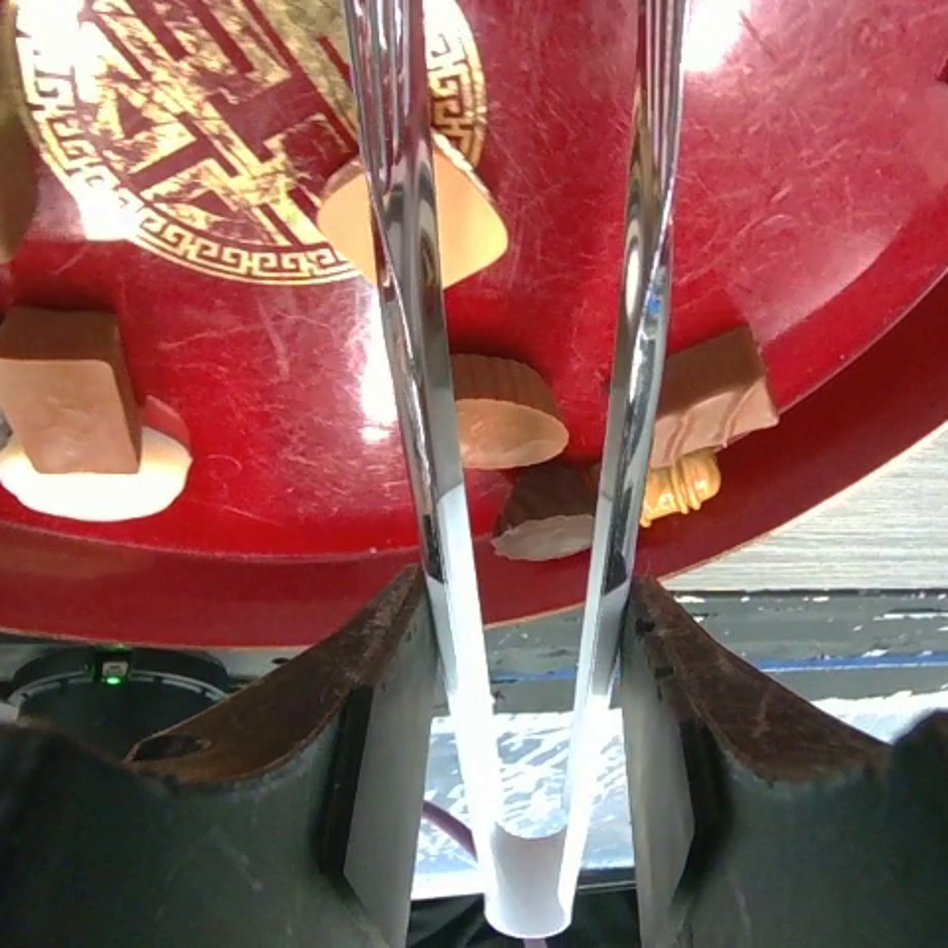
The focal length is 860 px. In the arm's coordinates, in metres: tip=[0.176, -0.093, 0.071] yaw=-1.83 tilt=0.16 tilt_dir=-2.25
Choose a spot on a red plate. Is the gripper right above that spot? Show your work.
Red plate: pixel (905, 241)
Going straight down, the gripper lands at: (493, 397)
Gap right in the picture ≈ 0.087 m
Gap up in the picture ≈ 0.020 m
Picture right, in the arm's axes = (cos(yaw), sin(yaw)) = (cos(-1.83), sin(-1.83)) = (-0.256, -0.967)
Picture up, in the arm's axes = (-sin(yaw), cos(yaw)) = (0.967, -0.256)
Move = gap right × picture right + gap up × picture up = 0.087 × (-0.256, -0.967) + 0.020 × (0.967, -0.256) = (-0.003, -0.089) m
Goal = tip + move = (0.176, -0.093) + (-0.003, -0.089) = (0.173, -0.182) m
Distance to move = √((-0.003)² + (-0.089)²) = 0.089 m
Lined up (within 0.02 m)? 0.089 ≥ 0.02, so no
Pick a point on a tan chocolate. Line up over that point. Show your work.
Tan chocolate: pixel (52, 364)
Going straight down, the gripper lands at: (493, 397)
Gap right in the picture ≈ -0.078 m
Gap up in the picture ≈ 0.022 m
Picture right, in the arm's axes = (cos(yaw), sin(yaw)) = (cos(-1.83), sin(-1.83)) = (-0.256, -0.967)
Picture up, in the arm's axes = (-sin(yaw), cos(yaw)) = (0.967, -0.256)
Move = gap right × picture right + gap up × picture up = -0.078 × (-0.256, -0.967) + 0.022 × (0.967, -0.256) = (0.041, 0.070) m
Goal = tip + move = (0.176, -0.093) + (0.041, 0.070) = (0.217, -0.023) m
Distance to move = √(0.041² + 0.070²) = 0.081 m
Lined up to begin with (within 0.02 m)? 0.081 ≥ 0.02, so no
